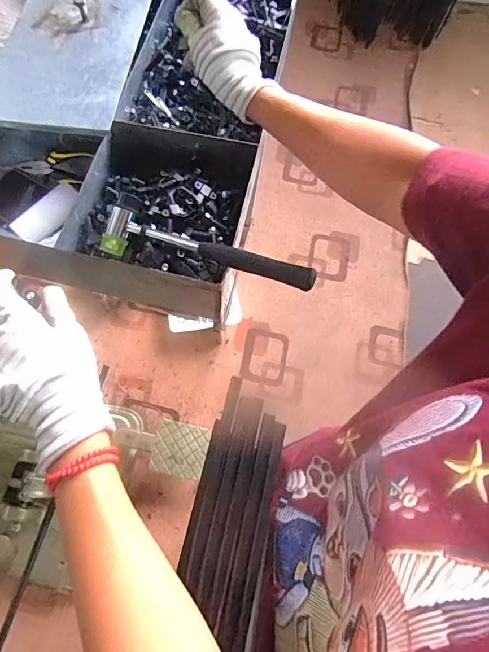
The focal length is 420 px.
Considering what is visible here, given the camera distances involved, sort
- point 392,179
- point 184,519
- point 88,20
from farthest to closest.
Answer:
point 184,519 > point 88,20 > point 392,179

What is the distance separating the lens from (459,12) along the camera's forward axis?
2.05m

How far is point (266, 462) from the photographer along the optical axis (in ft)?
1.30

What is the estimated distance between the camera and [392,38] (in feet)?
6.64

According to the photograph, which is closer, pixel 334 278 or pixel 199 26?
pixel 199 26

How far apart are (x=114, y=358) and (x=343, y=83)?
5.431 feet

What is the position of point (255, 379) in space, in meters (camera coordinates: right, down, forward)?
(0.024, 0.160, 1.361)

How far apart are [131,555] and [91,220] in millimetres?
391

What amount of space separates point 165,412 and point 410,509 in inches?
45.46

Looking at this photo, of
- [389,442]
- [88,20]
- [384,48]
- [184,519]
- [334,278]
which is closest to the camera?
[389,442]

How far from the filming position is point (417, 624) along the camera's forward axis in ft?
0.59

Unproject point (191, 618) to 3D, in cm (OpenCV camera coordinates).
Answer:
(-3.5, 17.6, 26.9)

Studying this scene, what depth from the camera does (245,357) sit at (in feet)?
4.54

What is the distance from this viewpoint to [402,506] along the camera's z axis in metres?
0.22

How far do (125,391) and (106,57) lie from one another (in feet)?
3.25

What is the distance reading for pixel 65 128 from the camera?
1.651 ft

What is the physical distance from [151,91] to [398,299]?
1148 millimetres

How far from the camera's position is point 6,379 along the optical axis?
0.28 metres

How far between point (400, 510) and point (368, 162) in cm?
28.5

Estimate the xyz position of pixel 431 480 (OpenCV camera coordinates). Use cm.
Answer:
(8.8, 7.3, 22.1)

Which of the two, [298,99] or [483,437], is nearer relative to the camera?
[483,437]

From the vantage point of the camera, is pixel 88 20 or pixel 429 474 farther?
pixel 88 20

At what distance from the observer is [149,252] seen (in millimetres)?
520
